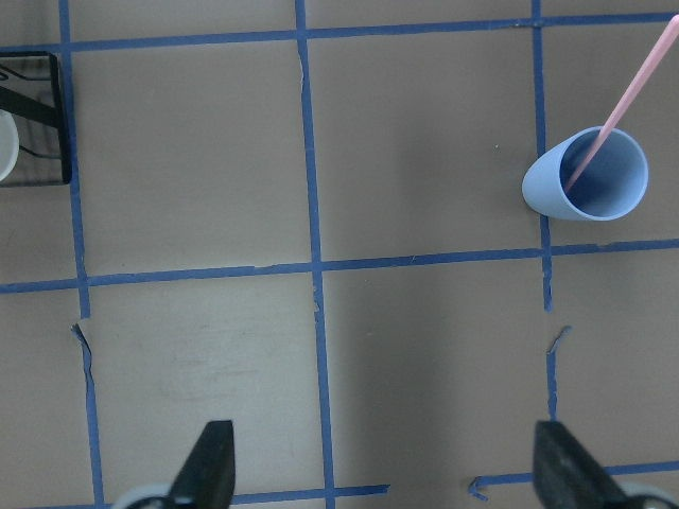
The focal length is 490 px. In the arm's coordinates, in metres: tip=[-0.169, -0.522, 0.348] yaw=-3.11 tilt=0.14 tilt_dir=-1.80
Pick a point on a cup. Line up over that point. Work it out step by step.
Cup: at (611, 186)
Spot straight below the gripper: (346, 317)
Error right in the image ≈ 0.245 m
Error up in the image ≈ 0.121 m
Image right, in the arm's axes = (cos(yaw), sin(yaw)) = (cos(-3.11), sin(-3.11)) = (-1.000, -0.032)
Image up, in the arm's axes = (-sin(yaw), cos(yaw)) = (0.032, -1.000)
Move = error right × image right + error up × image up = 0.245 × (-1.000, -0.032) + 0.121 × (0.032, -1.000) = (-0.241, -0.129) m
Goal = tip + move = (-0.169, -0.522) + (-0.241, -0.129) = (-0.410, -0.651) m
Distance to move = √((-0.241)² + (-0.129)²) = 0.273 m
Lined up before moving (within 0.02 m)? 0.273 ≥ 0.02, so no
